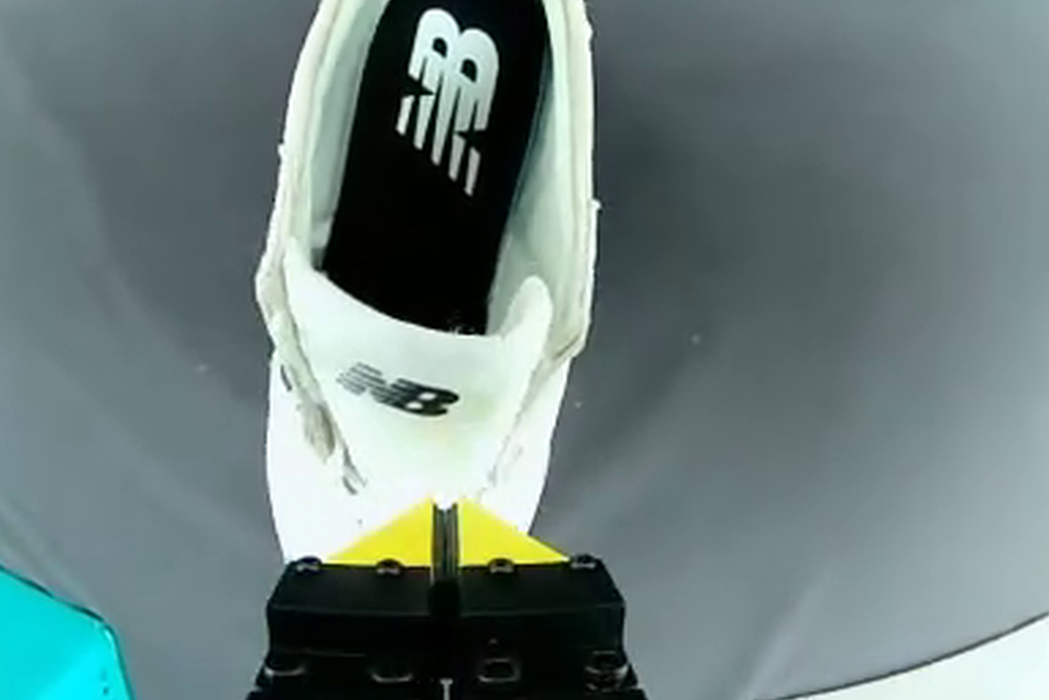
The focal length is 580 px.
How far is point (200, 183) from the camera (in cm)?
23.1
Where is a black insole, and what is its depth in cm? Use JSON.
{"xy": [456, 66], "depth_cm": 18.1}
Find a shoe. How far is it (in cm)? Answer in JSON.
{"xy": [431, 249], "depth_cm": 19.0}
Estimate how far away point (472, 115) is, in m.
0.183
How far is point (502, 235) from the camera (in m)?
0.188
